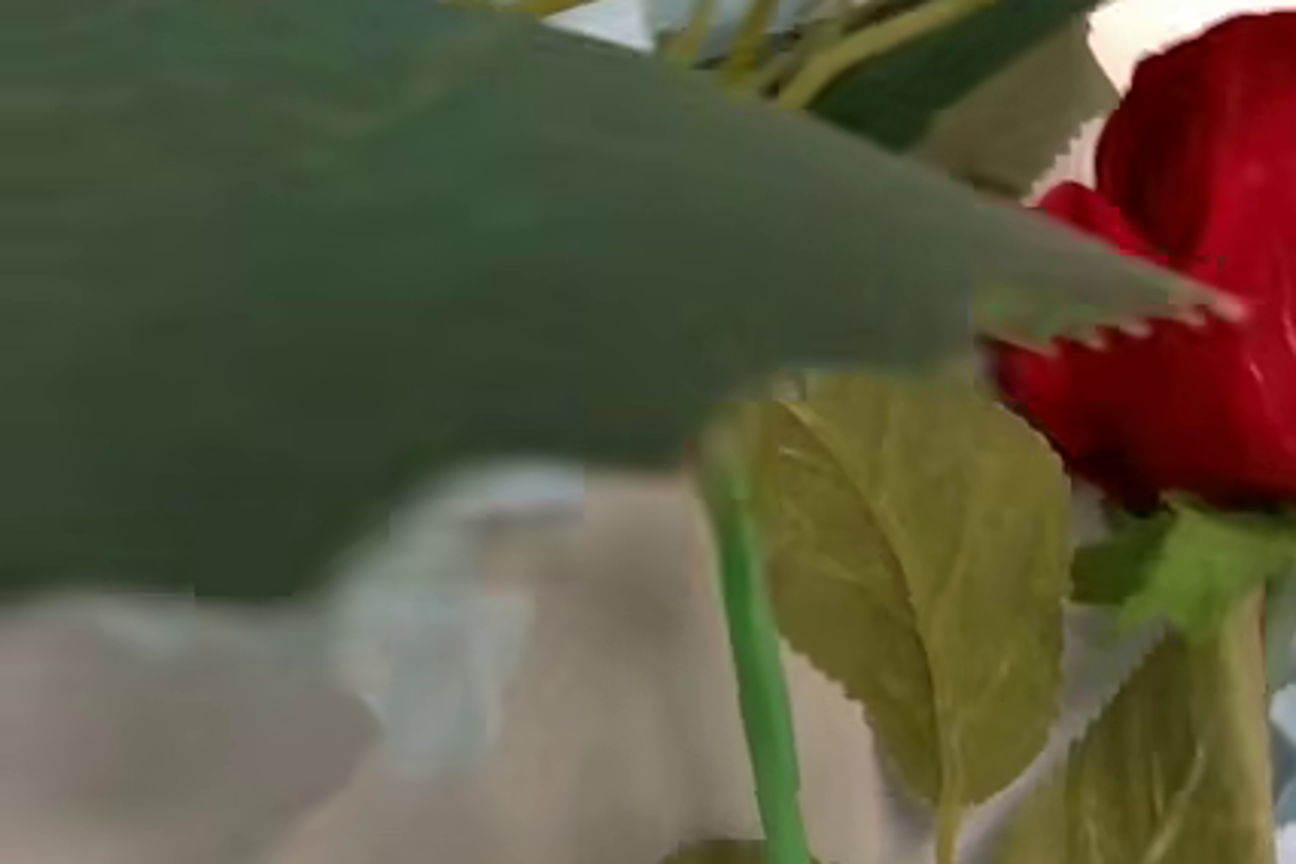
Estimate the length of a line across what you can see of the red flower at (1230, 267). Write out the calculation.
True size ≈ 5.4 cm
Endpoints: (1230, 22), (1230, 506)
Apparent size = 506 − 22 = 484 px
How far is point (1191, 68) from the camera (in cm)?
13.3
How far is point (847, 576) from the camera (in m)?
0.133
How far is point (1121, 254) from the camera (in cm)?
12.1
